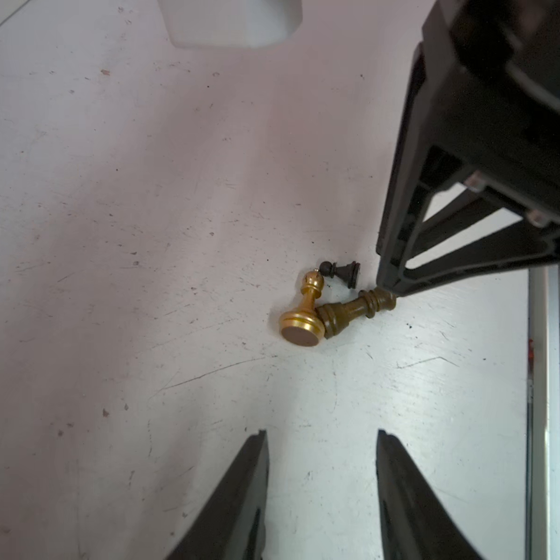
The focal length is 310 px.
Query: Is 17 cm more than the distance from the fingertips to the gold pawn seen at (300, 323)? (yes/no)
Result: yes
